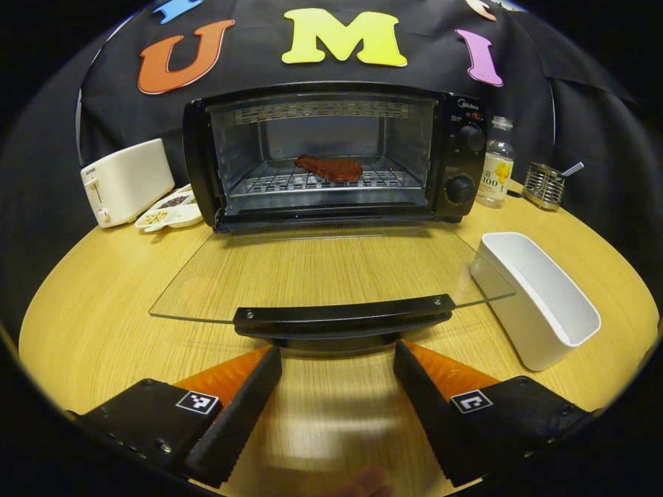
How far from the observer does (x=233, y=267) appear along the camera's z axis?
9.10 inches

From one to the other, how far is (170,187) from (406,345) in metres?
0.588

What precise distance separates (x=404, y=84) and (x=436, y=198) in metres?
0.475

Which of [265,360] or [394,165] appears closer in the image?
[265,360]

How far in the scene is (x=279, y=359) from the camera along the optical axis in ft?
0.446

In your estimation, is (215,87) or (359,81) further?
(215,87)

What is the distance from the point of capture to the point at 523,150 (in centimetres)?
55.9

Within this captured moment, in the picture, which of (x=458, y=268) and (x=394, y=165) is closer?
(x=458, y=268)

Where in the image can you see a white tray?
[538,303]

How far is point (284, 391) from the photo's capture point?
0.403 ft

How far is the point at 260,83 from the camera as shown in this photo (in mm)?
420

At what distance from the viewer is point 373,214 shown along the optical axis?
0.261 meters

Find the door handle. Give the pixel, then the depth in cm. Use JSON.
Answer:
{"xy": [343, 319], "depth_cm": 13.0}

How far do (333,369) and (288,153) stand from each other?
411mm

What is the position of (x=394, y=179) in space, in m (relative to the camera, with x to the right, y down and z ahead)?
(0.083, -0.105, 0.292)

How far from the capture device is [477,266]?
188 millimetres

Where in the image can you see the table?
(92, 310)

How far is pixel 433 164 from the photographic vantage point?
0.744 feet

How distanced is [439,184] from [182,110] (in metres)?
0.629

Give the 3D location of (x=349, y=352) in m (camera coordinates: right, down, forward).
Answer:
(0.012, 0.082, 0.149)

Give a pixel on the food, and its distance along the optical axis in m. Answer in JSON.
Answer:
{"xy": [330, 167], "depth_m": 0.283}
